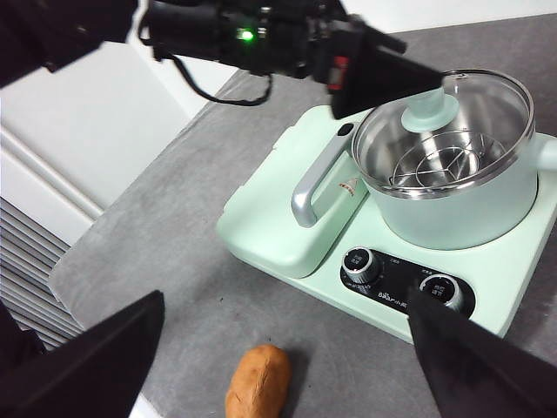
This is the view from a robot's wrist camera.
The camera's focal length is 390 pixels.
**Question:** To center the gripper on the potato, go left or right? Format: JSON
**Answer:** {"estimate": "left"}

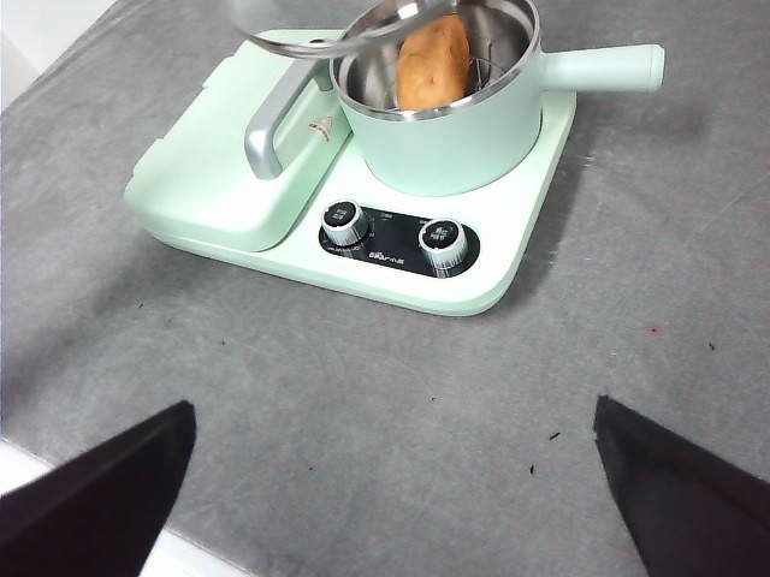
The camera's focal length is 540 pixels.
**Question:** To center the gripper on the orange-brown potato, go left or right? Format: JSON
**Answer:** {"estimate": "right"}

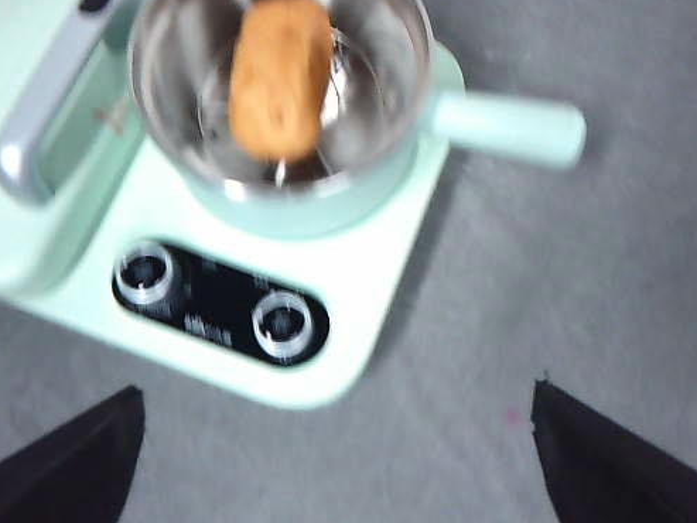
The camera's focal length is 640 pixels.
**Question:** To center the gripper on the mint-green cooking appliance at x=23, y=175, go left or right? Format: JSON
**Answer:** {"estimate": "left"}

